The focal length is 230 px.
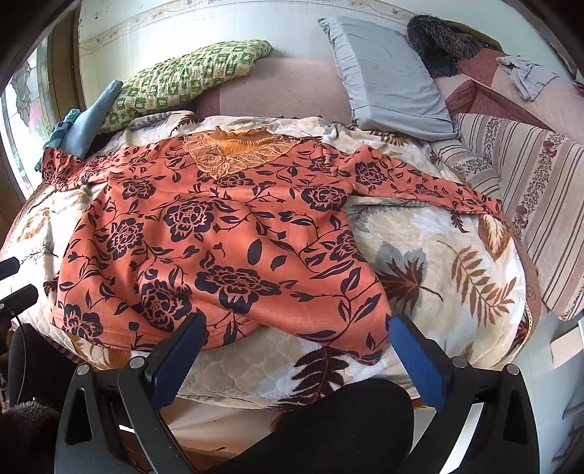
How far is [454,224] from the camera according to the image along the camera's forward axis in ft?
1.184

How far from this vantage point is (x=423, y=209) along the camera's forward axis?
1.239ft

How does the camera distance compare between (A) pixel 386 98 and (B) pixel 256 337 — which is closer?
(B) pixel 256 337

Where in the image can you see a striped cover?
(529, 190)

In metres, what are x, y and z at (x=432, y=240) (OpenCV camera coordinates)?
(0.220, -0.016, 0.318)

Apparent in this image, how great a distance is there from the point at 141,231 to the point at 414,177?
53.4 cm

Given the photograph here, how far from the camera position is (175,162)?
14.73 inches

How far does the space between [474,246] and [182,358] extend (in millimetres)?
447

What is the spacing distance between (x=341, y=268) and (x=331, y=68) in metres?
0.743

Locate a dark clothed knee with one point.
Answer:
(329, 427)

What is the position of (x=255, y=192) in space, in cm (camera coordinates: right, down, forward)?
(-6.4, -8.9, 33.7)

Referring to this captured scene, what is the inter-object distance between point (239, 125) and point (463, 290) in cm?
65.5

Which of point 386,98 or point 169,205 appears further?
point 386,98

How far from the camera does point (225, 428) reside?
0.430 m

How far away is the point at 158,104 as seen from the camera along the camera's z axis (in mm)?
502

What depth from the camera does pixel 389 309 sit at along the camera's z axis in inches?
7.64

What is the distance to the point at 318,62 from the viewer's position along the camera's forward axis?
586mm

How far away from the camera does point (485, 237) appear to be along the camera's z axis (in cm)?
34.2

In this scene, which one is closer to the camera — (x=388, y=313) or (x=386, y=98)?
(x=388, y=313)
